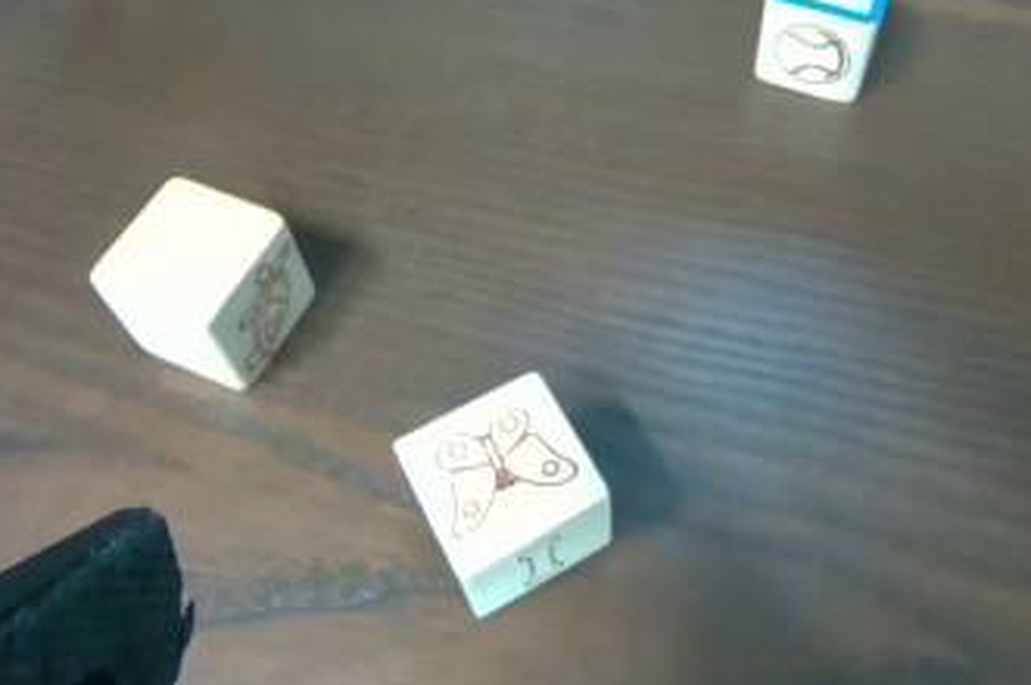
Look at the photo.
the butterfly block near 499,471 width (real)	3.0 centimetres
